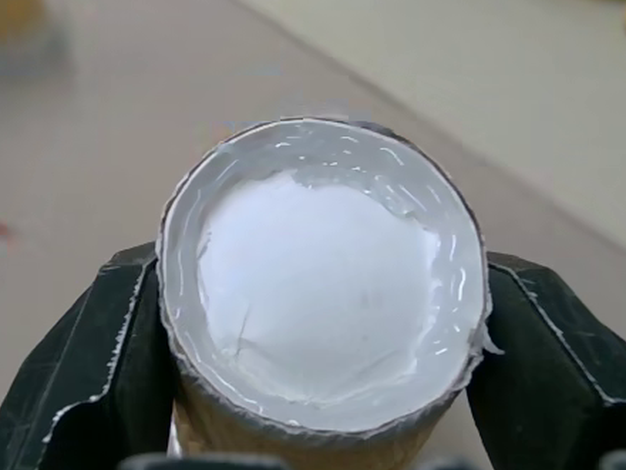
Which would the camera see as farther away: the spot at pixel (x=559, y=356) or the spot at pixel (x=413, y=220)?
spot at pixel (x=413, y=220)

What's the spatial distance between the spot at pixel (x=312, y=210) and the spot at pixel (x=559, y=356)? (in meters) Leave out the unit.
0.039

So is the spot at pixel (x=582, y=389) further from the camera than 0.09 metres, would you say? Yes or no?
No

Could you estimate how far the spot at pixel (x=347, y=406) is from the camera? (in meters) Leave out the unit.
0.072

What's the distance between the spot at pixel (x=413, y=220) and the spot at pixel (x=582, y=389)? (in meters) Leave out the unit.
0.034

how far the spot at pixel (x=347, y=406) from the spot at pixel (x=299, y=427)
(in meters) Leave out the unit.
0.007

